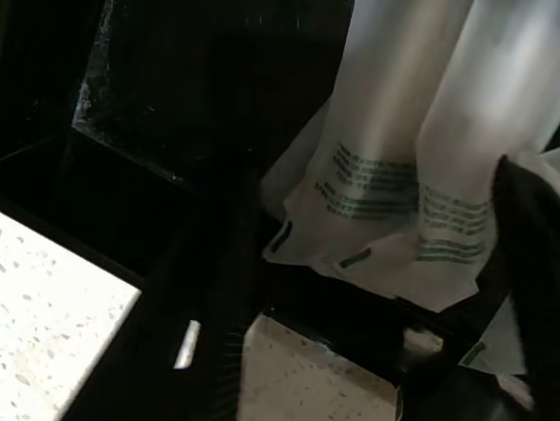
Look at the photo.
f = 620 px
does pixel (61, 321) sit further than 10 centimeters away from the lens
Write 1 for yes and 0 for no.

1

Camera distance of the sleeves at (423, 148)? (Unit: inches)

5.5 inches

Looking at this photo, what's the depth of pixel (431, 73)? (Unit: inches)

5.3 inches

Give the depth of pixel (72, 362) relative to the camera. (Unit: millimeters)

253 millimeters

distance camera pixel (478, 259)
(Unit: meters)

0.147 meters

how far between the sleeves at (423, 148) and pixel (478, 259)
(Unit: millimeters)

31 millimeters

